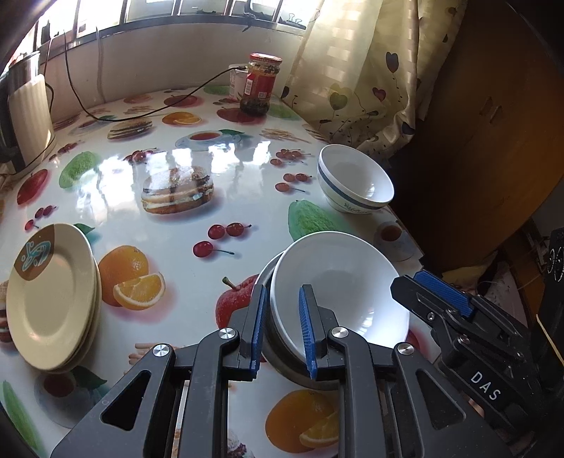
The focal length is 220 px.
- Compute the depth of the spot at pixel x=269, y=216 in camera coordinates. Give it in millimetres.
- 255 millimetres
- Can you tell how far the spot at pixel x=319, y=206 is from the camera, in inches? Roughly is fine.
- 11 inches
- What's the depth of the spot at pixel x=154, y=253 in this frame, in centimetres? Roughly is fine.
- 19 centimetres
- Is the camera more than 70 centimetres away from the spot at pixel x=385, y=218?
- no
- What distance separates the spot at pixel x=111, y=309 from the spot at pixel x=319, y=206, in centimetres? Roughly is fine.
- 27 centimetres
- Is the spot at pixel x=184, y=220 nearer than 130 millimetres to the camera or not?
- no
